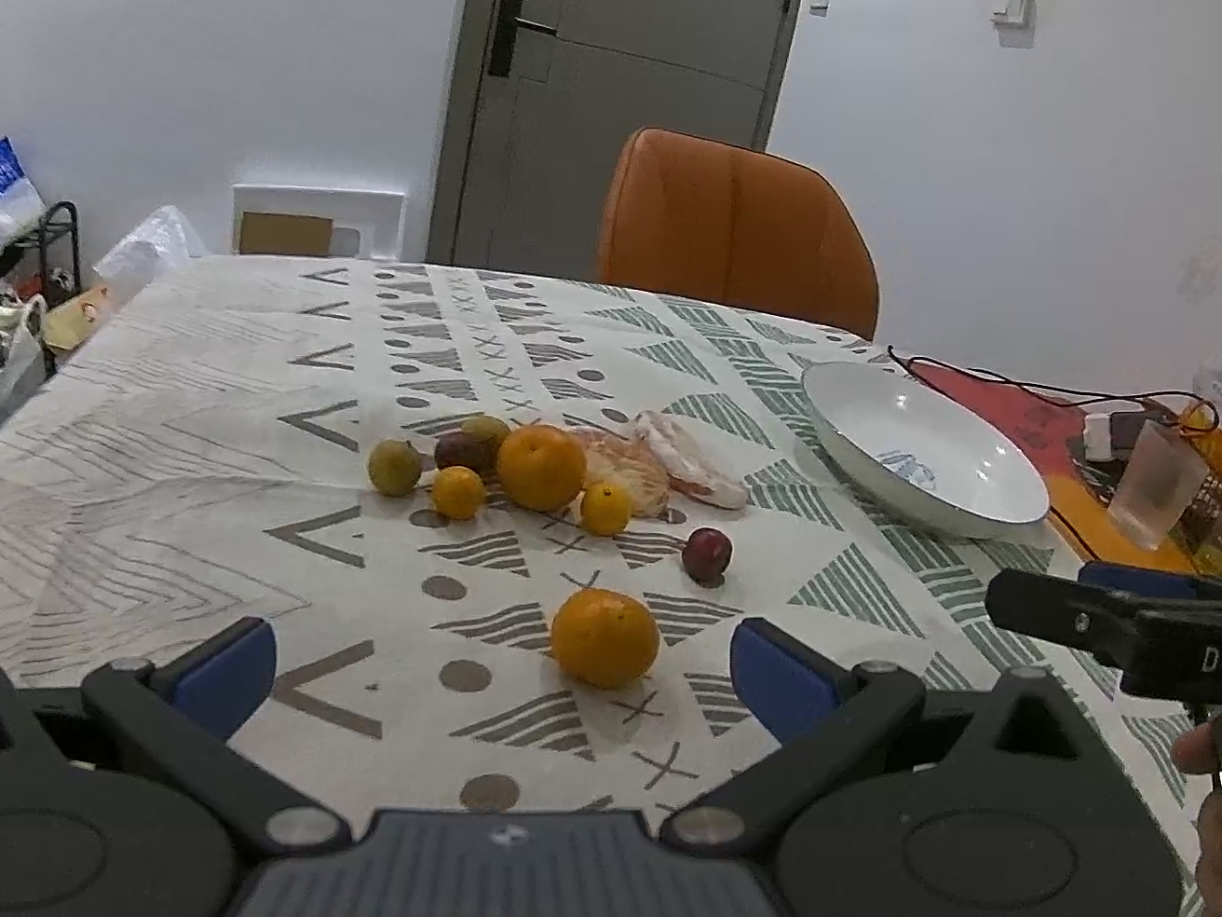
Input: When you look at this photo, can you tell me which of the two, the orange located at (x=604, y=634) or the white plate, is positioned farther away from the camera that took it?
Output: the white plate
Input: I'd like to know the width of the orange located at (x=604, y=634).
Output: 1.6 in
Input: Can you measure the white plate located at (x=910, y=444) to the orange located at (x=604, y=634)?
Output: 14.6 in
